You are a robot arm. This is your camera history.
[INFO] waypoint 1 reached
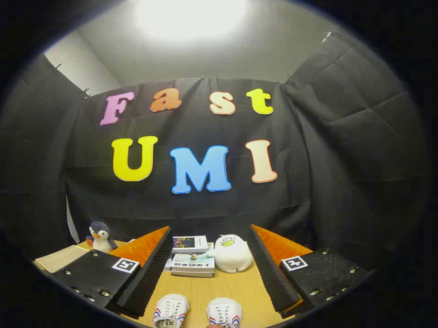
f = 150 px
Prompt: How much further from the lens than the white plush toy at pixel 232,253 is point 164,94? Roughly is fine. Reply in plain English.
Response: The gap is 21 inches.

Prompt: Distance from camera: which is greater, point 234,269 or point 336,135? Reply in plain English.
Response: I'd go with point 336,135.

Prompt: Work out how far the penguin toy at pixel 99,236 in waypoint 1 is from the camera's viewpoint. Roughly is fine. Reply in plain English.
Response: Somewhere near 17 inches.

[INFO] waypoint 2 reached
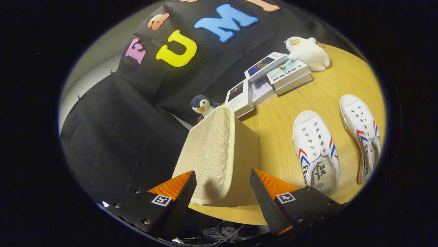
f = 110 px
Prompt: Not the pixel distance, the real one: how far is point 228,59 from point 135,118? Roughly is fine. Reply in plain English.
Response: roughly 38 inches

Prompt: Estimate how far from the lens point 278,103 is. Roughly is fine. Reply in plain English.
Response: Point 278,103 sits about 15 inches away.

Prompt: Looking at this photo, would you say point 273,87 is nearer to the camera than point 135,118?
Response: yes

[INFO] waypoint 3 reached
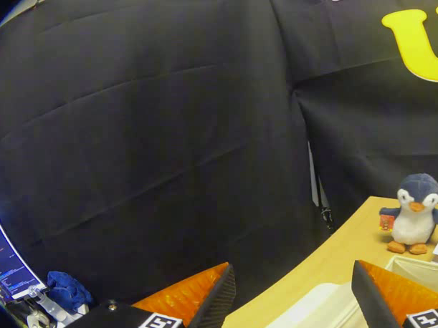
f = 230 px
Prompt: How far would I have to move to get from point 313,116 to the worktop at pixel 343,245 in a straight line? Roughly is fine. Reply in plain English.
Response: roughly 27 inches

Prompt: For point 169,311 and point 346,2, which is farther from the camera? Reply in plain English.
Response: Point 346,2 is further.

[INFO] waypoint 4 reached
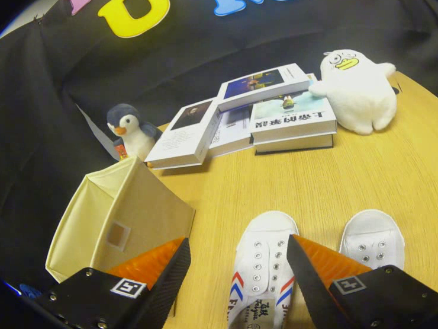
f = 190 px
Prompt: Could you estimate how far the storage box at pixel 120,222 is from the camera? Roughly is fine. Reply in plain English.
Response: 9 inches or so.

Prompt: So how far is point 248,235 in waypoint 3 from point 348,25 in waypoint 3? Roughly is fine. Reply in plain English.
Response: The distance is about 42 inches.

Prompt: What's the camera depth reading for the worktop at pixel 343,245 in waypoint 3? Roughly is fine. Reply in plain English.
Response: About 23 inches from the camera.

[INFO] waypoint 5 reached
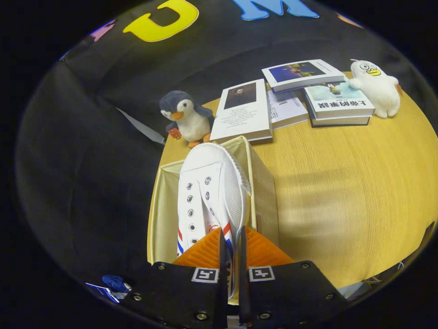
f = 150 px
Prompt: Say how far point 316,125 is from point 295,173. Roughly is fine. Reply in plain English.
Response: My estimate is 7 inches.

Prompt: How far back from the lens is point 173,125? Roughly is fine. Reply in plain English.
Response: I'd say 20 inches.

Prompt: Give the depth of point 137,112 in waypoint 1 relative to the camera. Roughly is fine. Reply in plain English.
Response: Roughly 37 inches.

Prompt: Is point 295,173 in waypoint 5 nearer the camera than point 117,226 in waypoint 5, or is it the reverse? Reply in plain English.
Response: Closer: point 295,173 in waypoint 5

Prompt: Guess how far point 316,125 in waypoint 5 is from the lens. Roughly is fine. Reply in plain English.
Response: 13 inches from the camera.

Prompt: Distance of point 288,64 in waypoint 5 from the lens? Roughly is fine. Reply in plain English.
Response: 15 inches, roughly.

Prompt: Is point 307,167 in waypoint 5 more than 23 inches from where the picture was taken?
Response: no

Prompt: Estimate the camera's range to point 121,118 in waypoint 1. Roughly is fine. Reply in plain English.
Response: Roughly 36 inches.

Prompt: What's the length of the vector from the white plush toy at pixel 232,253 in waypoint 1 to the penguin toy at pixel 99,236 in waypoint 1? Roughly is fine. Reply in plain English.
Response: Close to 23 inches.

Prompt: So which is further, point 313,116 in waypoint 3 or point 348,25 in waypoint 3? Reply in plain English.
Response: Point 313,116 in waypoint 3.

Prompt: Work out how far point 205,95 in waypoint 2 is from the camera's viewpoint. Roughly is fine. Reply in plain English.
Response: About 36 inches.

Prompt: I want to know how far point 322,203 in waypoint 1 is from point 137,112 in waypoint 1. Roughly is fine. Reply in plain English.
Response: ~57 inches

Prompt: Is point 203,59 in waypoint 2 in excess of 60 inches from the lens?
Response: no

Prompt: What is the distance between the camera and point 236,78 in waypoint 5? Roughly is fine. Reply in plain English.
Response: Estimated at 24 inches.

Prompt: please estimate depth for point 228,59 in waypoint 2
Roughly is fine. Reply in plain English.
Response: It's roughly 26 inches from the lens.

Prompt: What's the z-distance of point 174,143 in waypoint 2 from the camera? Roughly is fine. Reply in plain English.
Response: Around 40 inches.

